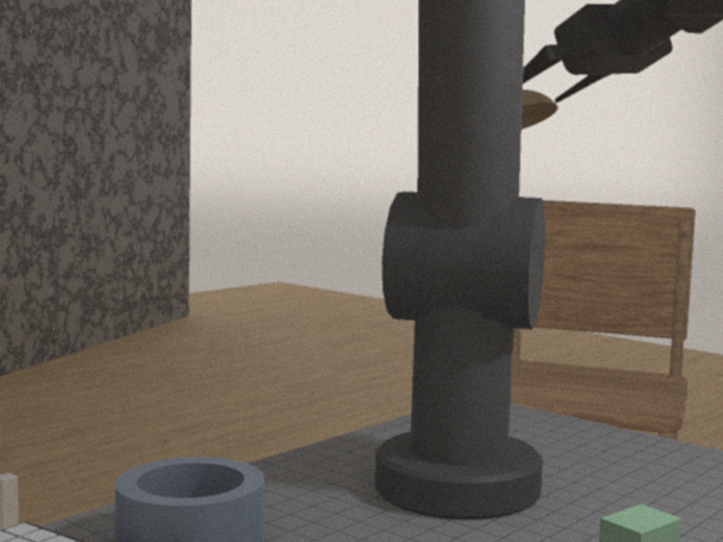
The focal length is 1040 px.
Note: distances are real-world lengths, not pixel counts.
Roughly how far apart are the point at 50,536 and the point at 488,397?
34.3 cm

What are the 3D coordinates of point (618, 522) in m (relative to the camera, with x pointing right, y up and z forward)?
(0.173, -0.169, 0.694)

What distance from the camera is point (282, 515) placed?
824 mm

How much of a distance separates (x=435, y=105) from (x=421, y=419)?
0.842 feet

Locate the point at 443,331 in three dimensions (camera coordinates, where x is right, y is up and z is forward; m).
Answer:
(0.066, -0.049, 0.832)

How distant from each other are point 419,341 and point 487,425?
0.088m

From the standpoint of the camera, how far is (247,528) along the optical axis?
2.409 feet

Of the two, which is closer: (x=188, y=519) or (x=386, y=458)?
(x=188, y=519)

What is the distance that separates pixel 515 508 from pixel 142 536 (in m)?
0.293

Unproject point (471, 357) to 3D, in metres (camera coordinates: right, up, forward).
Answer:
(0.088, -0.070, 0.829)

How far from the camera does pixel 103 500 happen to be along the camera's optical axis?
281.3 cm

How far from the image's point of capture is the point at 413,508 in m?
0.828

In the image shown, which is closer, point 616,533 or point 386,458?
point 616,533

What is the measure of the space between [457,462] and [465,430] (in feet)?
0.090

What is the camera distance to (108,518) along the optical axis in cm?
81.2

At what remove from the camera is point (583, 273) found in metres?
2.415

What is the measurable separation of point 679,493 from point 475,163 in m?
0.344

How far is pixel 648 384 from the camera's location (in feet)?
7.497

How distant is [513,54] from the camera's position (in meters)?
0.792

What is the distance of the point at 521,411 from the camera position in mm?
1143
